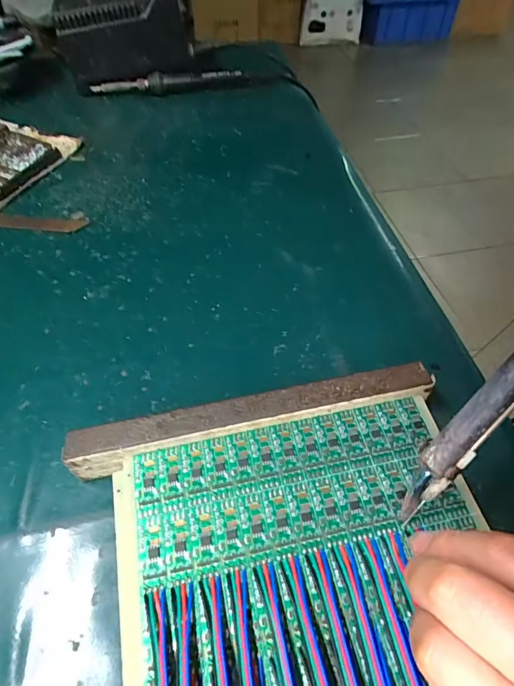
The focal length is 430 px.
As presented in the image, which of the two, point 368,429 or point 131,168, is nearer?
point 368,429

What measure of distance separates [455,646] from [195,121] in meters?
0.51

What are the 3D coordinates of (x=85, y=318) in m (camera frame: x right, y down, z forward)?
(-0.124, -0.018, 0.309)

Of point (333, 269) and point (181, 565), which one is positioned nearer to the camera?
point (181, 565)

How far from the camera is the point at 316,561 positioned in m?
0.19

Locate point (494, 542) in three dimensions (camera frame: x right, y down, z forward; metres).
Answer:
(0.083, 0.070, 0.148)

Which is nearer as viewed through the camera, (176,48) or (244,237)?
(244,237)

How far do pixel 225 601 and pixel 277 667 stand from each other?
31 mm

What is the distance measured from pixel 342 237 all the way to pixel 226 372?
16.7 cm

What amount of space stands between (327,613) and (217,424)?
9.7cm

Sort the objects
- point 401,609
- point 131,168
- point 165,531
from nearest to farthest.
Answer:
point 401,609
point 165,531
point 131,168

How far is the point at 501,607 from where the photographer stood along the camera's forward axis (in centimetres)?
12.3

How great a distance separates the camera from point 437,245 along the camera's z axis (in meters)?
1.56

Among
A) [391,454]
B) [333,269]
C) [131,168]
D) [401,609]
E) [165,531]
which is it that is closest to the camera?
[401,609]

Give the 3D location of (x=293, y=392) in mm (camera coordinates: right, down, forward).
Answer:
(20, 27, 232)

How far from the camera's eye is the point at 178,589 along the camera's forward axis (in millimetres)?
185

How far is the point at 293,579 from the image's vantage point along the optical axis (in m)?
0.19

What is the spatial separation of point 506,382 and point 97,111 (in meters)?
0.53

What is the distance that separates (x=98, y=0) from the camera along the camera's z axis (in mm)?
480

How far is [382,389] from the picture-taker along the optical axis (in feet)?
0.76

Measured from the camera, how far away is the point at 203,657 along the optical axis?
0.17 metres

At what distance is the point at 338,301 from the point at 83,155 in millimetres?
320

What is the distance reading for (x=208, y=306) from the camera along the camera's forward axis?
1.023ft
